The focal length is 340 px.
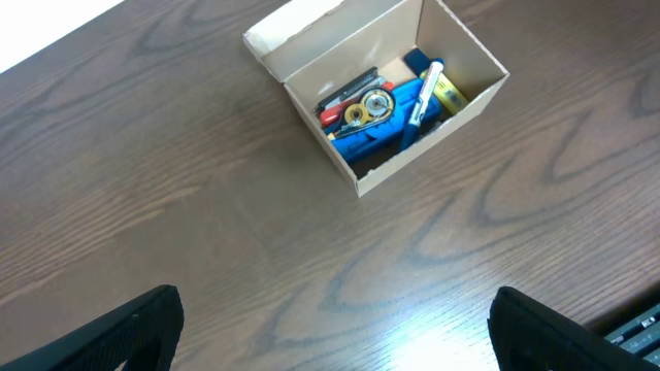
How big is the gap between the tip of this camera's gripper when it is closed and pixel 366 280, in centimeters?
32.4

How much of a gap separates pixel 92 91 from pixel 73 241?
0.229 meters

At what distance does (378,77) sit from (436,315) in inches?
12.04

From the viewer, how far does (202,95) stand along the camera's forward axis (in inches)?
19.07

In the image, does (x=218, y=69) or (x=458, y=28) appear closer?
(x=458, y=28)

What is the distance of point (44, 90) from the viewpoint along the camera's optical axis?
0.521 metres

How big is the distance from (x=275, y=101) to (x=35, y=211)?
383 mm

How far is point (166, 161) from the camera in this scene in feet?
1.541

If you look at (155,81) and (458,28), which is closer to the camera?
(458,28)

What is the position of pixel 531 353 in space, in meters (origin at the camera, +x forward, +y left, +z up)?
(0.077, -0.046, -0.039)

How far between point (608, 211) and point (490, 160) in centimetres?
14.4

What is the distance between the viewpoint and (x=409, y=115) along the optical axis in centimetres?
41.0

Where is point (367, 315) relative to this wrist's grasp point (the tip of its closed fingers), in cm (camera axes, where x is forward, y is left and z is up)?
(30.2, -4.3, -12.1)

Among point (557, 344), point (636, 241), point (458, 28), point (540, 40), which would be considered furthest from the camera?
point (540, 40)

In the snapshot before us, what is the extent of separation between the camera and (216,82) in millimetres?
486

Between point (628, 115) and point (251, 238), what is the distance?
0.494 metres

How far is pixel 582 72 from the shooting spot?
1.393ft

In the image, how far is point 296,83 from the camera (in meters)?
0.374

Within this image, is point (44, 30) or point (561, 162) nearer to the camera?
point (561, 162)

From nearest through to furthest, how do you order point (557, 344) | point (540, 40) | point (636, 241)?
point (557, 344) < point (636, 241) < point (540, 40)

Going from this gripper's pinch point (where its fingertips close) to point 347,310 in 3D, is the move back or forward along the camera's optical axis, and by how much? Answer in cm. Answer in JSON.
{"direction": "forward", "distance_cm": 30.6}

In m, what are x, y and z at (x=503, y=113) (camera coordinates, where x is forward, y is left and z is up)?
(0.426, -0.219, 0.092)

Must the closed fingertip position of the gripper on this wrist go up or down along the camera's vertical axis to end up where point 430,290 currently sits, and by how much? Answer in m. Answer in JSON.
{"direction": "down", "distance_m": 0.090}

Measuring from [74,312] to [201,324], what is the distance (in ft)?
0.591

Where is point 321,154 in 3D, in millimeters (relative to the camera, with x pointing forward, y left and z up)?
(445, 15, 42)

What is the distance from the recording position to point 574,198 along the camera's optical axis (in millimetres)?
396

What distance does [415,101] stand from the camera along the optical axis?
0.412m
